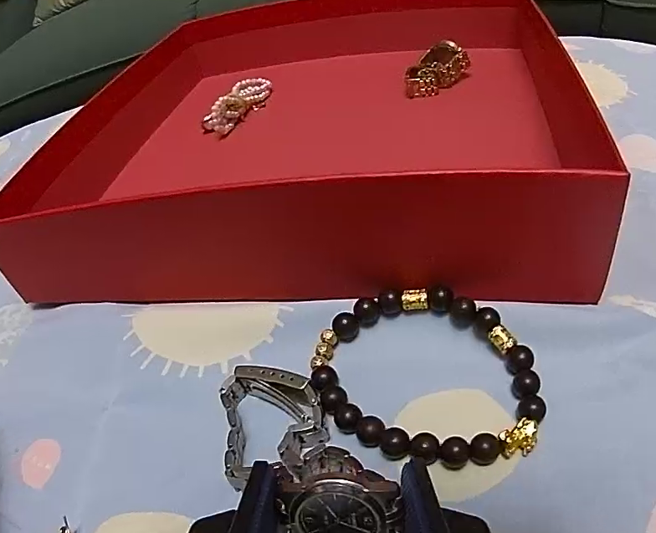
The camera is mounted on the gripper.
point (617, 22)-point (463, 128) closer to camera ... Point (463, 128)
viewer distance to point (330, 12) ... 32.3 centimetres
farther from viewpoint point (258, 279) vs point (443, 407) ... Point (258, 279)
point (390, 468) depth ... 12.4 centimetres
depth at point (557, 1) ... 70.1 centimetres
